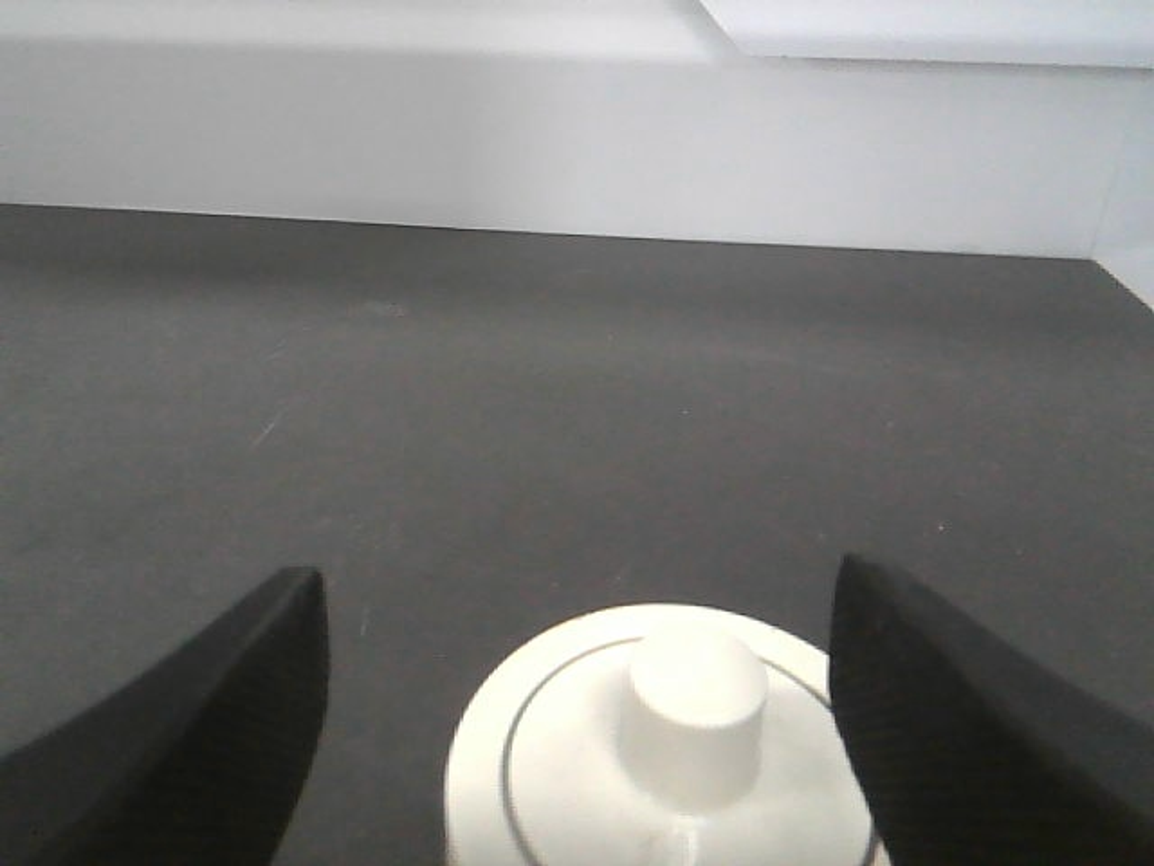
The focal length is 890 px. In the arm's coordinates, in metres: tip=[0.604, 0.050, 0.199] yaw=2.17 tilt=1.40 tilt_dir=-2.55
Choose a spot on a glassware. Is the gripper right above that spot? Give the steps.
Glassware: at (668, 760)
Spot straight below the gripper: (565, 821)
Offset right in the image ≈ 0.016 m
Offset up in the image ≈ 0.004 m
Image right, in the arm's axes = (cos(yaw), sin(yaw)) = (cos(2.17), sin(2.17)) = (-0.564, 0.826)
Image up, in the arm's axes = (-sin(yaw), cos(yaw)) = (-0.826, -0.564)
Move = offset right · image right + offset up · image up = 0.016 · (-0.564, 0.826) + 0.004 · (-0.826, -0.564) = (-0.012, 0.011) m
Goal = tip + move = (0.604, 0.050) + (-0.012, 0.011) = (0.592, 0.061) m
Distance to move = √((-0.012)² + 0.011²) = 0.016 m
Lined up (within 0.02 m)? 0.016 < 0.02, so yes
